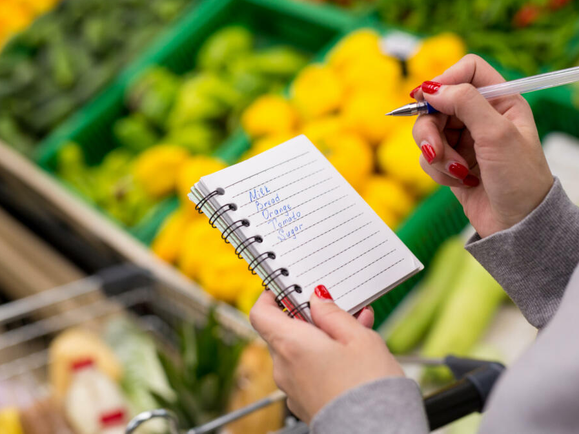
Query: How wide is the spiral notebook near (303,228), so I know how far to open the claw? (Unit: millimetres)
Result: roughly 104 millimeters
Query: How far is the clear pen barrel from where the picture was taken? (Unit: millimetres)
Result: That's 612 millimeters.
